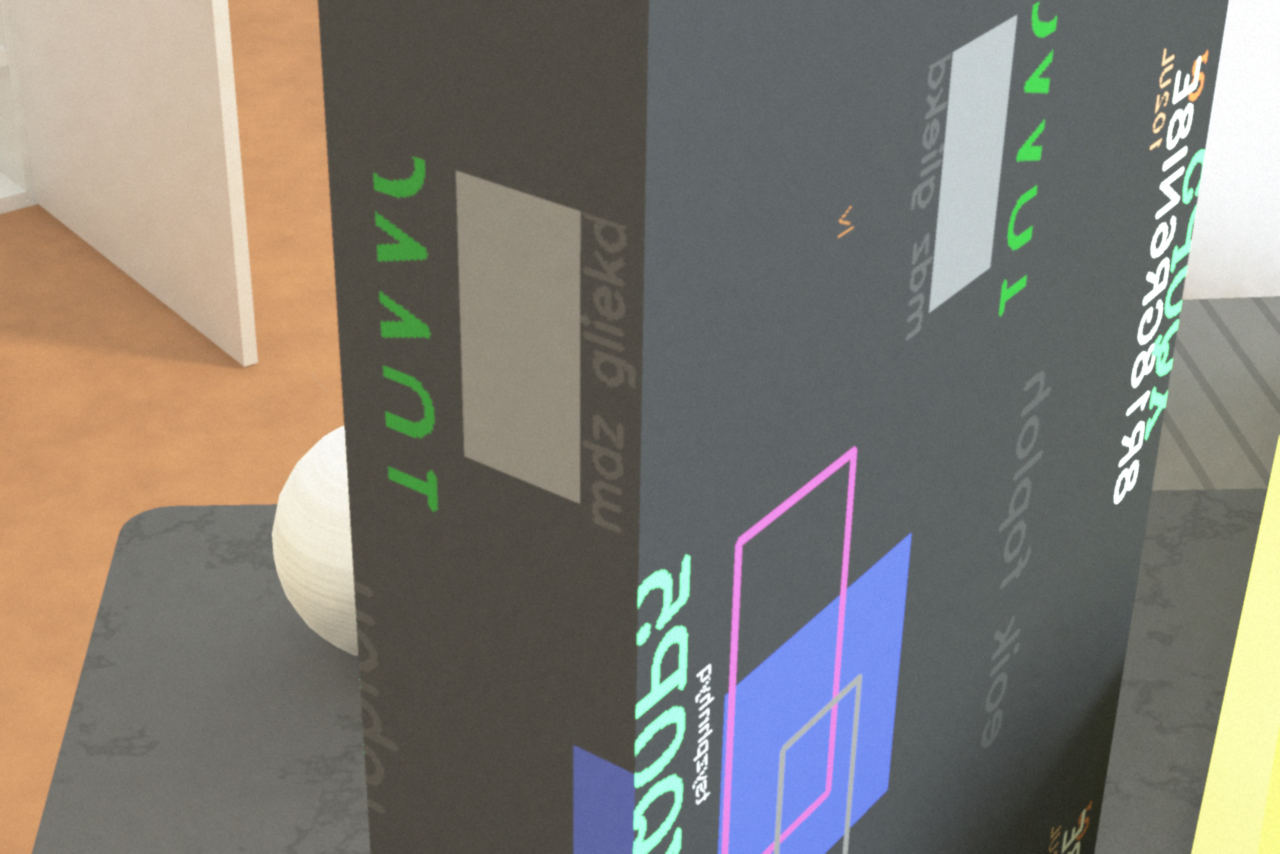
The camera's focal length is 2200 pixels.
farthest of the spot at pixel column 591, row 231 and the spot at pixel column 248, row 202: spot at pixel column 248, row 202
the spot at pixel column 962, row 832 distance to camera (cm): 44.7
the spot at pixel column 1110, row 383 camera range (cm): 43.5
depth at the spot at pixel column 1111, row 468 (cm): 45.2
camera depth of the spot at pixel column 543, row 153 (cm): 28.0
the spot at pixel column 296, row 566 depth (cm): 56.9
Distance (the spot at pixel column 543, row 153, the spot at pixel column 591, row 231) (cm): 1.2
